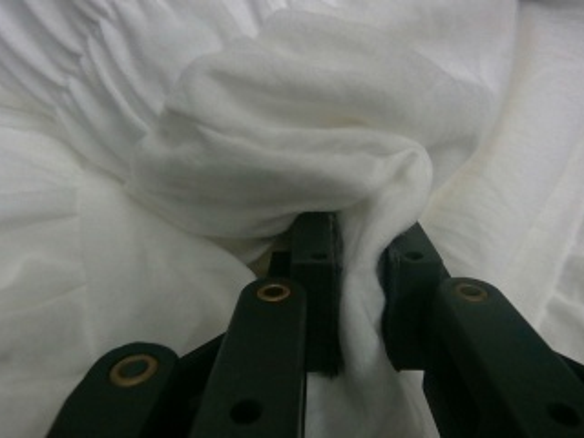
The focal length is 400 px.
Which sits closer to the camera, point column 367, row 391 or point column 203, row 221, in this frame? Point column 367, row 391
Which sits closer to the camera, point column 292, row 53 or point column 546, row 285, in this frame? Point column 292, row 53
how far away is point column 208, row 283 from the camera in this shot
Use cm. 10.4 cm
